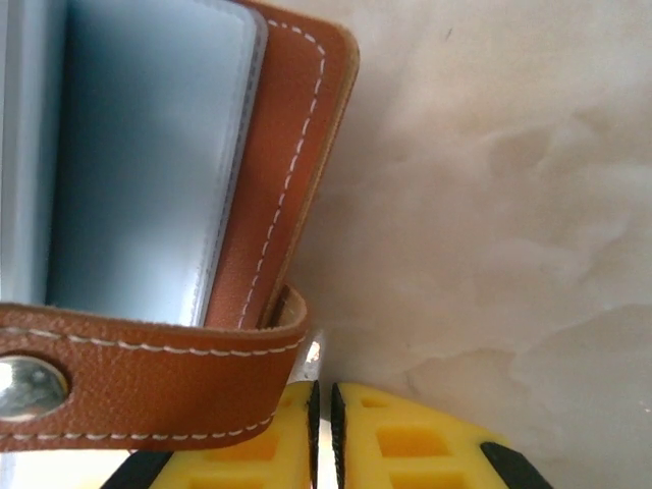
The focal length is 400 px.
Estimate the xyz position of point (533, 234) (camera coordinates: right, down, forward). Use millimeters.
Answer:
(36, -2, 70)

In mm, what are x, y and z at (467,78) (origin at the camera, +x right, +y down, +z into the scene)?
(24, -29, 68)

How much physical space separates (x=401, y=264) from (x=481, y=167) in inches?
0.92

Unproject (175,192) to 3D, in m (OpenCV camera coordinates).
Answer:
(-0.024, -0.009, 0.065)

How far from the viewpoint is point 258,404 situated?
0.061m

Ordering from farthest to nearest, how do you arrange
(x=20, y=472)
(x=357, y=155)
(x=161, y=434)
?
(x=20, y=472), (x=357, y=155), (x=161, y=434)

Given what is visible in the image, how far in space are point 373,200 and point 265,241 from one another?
1.00 inches

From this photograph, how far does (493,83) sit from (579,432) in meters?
0.065

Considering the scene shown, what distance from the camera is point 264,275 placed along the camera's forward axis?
0.217 ft

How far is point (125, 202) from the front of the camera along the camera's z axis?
0.066 meters

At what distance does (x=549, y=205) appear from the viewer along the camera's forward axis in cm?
6.8

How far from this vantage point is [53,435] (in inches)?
1.92

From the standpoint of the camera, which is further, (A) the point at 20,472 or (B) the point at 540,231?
(A) the point at 20,472

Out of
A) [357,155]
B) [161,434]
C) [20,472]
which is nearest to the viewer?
[161,434]

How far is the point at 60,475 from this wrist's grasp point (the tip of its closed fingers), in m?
0.118

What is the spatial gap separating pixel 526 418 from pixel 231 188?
2.74 inches

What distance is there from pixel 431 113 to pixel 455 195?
0.050ft

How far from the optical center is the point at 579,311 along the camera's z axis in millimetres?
69

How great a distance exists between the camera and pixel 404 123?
74 millimetres

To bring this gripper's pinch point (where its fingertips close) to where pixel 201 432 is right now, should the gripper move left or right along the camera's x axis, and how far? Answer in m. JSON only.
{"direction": "left", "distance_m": 0.019}

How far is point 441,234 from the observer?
0.248ft

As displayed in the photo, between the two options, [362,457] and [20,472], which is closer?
[362,457]

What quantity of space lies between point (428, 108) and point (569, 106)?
0.022 m

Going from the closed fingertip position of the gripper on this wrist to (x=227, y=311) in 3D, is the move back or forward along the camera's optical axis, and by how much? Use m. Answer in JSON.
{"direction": "back", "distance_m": 0.024}

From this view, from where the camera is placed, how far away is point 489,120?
2.69 inches

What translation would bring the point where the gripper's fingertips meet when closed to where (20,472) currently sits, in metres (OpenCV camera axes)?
(-0.117, 0.050, 0.059)

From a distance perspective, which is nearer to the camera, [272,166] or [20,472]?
[272,166]
